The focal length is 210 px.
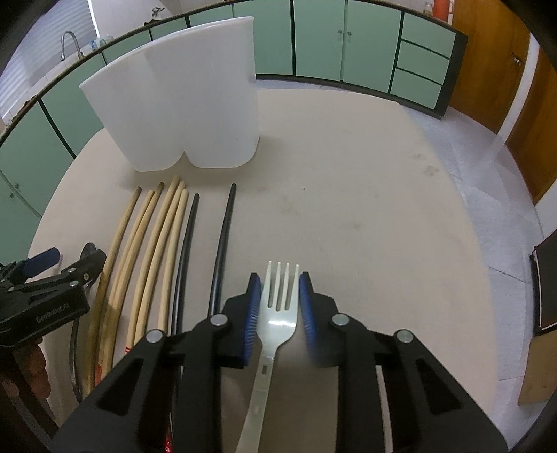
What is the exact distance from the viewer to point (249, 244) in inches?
5.70

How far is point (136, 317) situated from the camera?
0.382ft

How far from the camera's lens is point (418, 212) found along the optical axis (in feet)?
0.490

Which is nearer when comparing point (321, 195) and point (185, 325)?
point (185, 325)

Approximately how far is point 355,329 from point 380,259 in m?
0.077

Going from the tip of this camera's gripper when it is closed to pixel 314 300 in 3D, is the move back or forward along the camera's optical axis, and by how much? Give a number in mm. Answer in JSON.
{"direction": "back", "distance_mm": 35}

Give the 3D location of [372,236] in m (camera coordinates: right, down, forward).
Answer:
(0.066, 0.006, 0.142)

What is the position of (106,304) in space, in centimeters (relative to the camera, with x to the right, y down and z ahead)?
(-14.2, 6.3, 12.3)

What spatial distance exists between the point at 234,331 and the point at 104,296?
13.9cm

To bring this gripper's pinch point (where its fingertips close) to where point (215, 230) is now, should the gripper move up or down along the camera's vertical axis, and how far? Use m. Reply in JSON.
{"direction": "up", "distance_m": 0.035}

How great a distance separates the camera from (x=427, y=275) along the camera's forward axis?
123 mm

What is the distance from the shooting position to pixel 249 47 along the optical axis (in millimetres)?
113

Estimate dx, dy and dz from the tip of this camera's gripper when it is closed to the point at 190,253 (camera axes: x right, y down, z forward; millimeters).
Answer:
(-65, -18, 15)

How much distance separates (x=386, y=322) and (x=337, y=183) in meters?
0.112

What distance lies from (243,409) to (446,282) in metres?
0.161

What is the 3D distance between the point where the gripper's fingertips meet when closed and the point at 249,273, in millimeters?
23

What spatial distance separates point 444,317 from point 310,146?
0.187m

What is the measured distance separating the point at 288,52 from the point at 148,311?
68.42 inches

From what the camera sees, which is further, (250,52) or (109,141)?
(109,141)

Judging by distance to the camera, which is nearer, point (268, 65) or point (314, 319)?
point (314, 319)

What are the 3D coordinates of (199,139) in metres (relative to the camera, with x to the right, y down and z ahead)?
(-0.065, -0.072, 0.154)

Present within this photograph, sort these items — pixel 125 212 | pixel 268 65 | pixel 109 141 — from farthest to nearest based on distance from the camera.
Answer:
1. pixel 268 65
2. pixel 109 141
3. pixel 125 212

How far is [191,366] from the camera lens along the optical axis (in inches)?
2.04

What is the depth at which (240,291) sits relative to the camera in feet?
0.422

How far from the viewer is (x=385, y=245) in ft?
0.452

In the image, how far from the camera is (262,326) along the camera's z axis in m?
0.113

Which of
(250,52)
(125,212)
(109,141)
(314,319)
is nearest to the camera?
(314,319)
